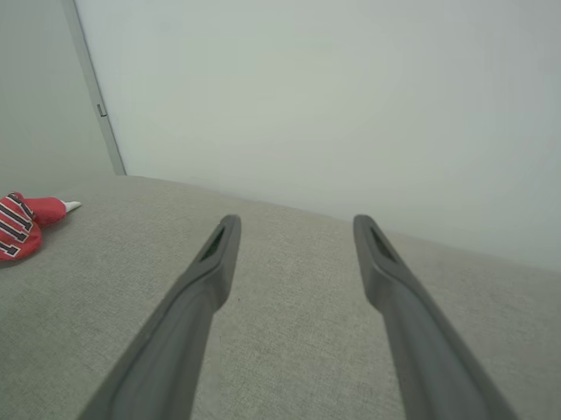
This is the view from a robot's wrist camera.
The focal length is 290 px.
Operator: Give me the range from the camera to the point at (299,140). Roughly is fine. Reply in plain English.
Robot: That's 596 mm.
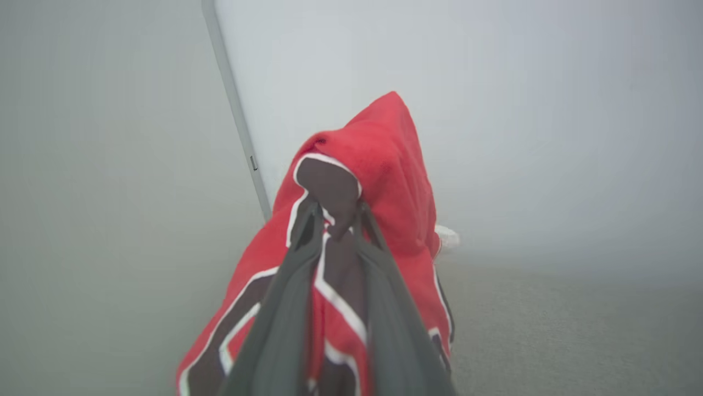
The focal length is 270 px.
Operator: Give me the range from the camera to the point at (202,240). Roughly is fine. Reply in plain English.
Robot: That's 489 mm.
